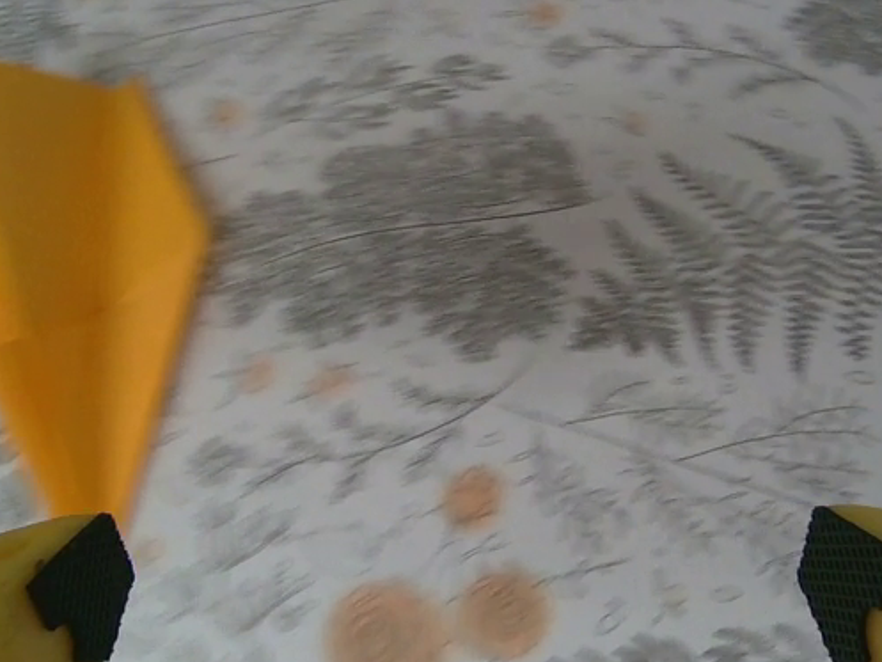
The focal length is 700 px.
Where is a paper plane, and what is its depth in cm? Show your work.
Pixel: (68, 261)
Opposite edges: (49, 508), (80, 81)
Apparent size = √((80 - 49)² + (508 - 81)²) = 428 px
Physical size ≈ 16.7 cm
Distance = focal length × physical size / apparent size = 700 × 16.7 / 428 = 27.3 cm
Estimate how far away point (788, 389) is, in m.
0.246
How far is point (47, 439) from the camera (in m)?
0.240
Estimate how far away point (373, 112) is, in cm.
29.7
